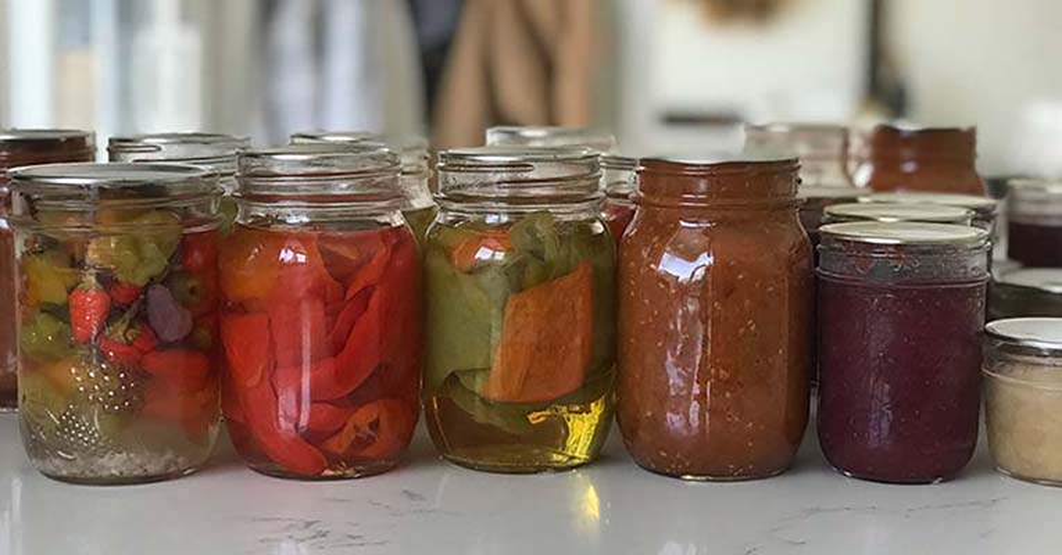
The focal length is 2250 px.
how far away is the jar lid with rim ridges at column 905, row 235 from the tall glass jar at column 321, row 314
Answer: around 229mm
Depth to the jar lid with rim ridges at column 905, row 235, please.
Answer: around 880mm
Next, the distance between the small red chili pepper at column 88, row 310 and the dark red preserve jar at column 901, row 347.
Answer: around 312mm
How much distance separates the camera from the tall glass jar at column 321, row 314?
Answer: around 866mm
